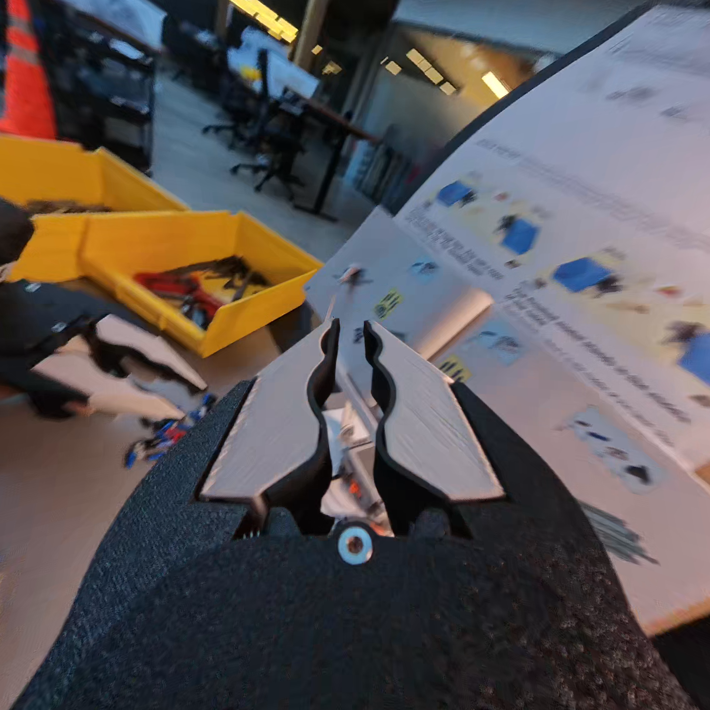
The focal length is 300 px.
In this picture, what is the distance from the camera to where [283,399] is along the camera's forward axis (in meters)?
0.089

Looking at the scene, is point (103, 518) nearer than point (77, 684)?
No

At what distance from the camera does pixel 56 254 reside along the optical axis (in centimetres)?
37.8

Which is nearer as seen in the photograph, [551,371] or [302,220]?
[551,371]

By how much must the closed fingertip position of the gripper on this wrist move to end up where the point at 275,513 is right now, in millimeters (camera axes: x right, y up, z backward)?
(-16, -46, 93)

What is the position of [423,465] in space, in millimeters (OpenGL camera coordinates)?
(16, -26, -70)

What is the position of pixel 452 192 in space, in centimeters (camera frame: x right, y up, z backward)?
(9.0, 14.9, -27.3)

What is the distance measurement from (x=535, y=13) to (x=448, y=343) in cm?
482.3

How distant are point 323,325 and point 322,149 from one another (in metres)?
5.831

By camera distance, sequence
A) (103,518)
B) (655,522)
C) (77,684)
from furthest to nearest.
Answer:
(103,518) → (655,522) → (77,684)

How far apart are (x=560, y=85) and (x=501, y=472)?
0.358 meters

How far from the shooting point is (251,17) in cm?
498.0

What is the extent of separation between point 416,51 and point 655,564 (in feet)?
21.116

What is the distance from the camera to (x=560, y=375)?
7.41 inches

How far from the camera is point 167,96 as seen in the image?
4077mm

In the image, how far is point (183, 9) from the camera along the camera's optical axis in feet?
15.127

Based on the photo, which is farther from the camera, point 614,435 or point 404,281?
point 404,281

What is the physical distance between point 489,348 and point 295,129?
13.206 feet

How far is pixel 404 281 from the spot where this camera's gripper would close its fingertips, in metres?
0.131

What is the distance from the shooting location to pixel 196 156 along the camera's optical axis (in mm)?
3069

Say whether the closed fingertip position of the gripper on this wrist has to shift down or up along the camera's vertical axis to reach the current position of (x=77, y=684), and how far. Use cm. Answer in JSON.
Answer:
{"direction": "down", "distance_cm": 5.7}

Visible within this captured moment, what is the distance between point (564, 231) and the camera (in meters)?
0.216

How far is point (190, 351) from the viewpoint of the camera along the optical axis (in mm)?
423

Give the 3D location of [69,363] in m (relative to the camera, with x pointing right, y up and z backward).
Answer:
(-0.216, -0.007, -0.225)

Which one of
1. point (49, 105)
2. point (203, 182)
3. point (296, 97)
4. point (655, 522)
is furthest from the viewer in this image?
point (296, 97)

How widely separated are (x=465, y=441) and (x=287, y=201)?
379.1cm

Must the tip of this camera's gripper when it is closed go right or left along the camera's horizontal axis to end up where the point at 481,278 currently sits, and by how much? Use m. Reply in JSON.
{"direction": "right", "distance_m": 0.101}
